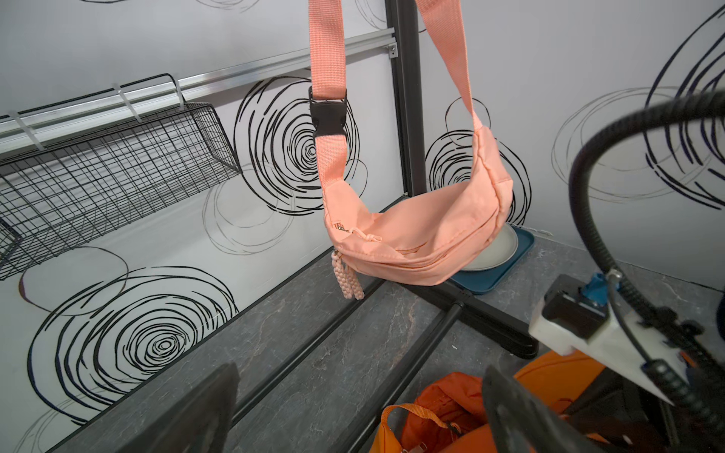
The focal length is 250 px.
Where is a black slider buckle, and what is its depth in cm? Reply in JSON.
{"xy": [328, 112], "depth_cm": 31.0}
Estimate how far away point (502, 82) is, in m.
0.537
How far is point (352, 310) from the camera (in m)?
0.506
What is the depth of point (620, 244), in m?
0.514
